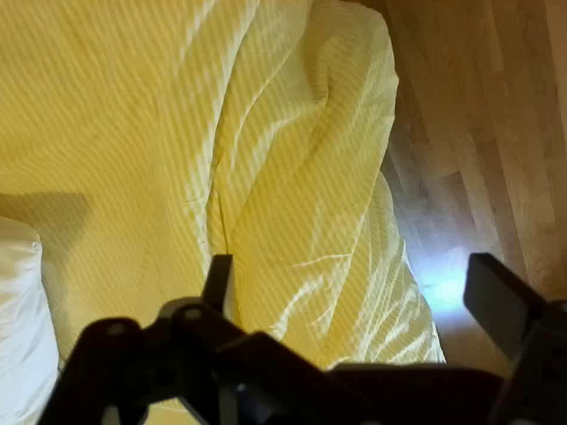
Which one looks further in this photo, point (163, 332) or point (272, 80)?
point (272, 80)

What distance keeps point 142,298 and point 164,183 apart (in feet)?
0.552

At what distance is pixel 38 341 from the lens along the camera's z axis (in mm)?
479

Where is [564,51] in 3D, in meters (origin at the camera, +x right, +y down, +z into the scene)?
(0.684, -0.393, 1.079)

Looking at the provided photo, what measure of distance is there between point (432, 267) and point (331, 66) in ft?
3.844

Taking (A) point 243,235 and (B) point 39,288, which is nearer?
(A) point 243,235

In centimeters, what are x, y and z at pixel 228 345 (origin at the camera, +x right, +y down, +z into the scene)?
(-1.2, 2.9, 9.5)

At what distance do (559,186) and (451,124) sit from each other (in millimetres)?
387

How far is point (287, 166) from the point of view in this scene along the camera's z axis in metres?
0.400

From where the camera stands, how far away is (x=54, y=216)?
0.451 metres

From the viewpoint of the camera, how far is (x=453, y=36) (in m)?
1.066

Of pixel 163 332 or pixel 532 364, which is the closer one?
pixel 532 364

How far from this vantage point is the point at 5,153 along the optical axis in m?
0.415

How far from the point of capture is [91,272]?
49.0 cm

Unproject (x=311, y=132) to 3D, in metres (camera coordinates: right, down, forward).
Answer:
(0.025, -0.073, 0.398)

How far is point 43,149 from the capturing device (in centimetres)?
41.1

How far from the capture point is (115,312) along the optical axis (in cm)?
52.2

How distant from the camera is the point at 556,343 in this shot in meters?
0.096

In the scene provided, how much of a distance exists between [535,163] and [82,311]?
3.968ft

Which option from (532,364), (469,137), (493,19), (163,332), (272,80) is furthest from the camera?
(469,137)

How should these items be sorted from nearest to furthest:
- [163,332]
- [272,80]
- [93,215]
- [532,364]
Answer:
[532,364]
[163,332]
[272,80]
[93,215]

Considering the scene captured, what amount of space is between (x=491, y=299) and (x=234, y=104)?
0.930 ft

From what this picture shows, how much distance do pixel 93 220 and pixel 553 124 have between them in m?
1.190
